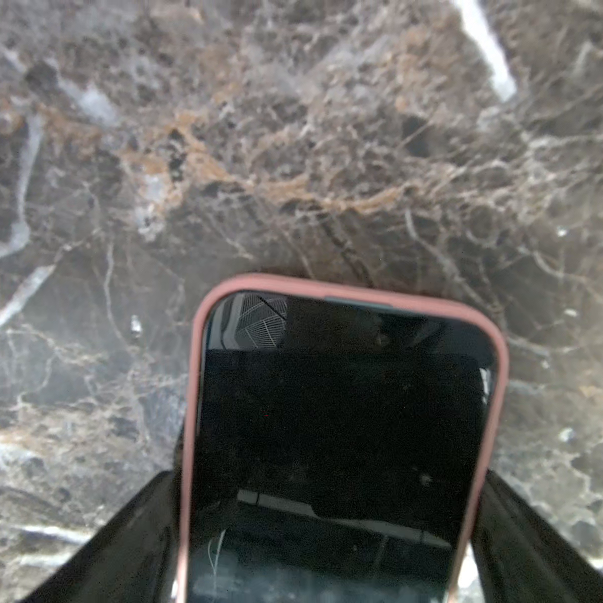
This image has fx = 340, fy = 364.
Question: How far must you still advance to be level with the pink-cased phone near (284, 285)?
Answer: 1.2 cm

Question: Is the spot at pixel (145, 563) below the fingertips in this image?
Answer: yes

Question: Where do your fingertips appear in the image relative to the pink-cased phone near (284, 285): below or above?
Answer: below

